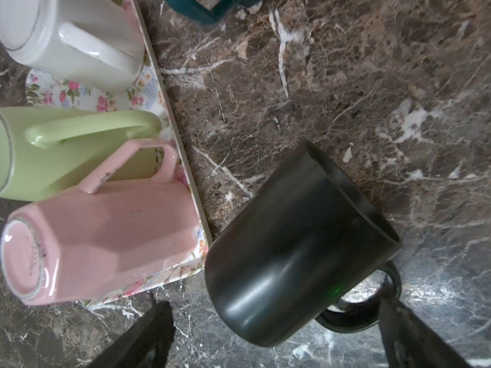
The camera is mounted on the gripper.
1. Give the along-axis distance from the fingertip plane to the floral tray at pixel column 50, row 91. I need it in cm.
Estimated 26.3 cm.
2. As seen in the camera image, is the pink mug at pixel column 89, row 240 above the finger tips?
Yes.
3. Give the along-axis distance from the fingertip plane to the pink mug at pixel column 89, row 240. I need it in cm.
Estimated 4.4 cm.
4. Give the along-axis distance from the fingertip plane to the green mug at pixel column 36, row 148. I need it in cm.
Estimated 8.7 cm.
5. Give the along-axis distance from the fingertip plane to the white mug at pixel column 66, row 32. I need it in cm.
Estimated 14.7 cm.
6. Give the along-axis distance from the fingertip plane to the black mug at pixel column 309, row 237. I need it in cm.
Estimated 2.8 cm.
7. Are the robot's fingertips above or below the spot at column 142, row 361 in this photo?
The robot's fingertips appear above the spot at column 142, row 361 in the photo.
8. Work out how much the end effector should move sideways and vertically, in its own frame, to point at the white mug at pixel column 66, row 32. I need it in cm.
It's 16.8 cm left and 10.4 cm up.
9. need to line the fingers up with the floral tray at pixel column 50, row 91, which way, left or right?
Confirmed: left.
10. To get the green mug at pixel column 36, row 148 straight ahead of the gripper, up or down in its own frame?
Move the gripper up.
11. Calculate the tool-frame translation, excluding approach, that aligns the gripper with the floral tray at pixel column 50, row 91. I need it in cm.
Shift 31.0 cm left and 5.0 cm up.
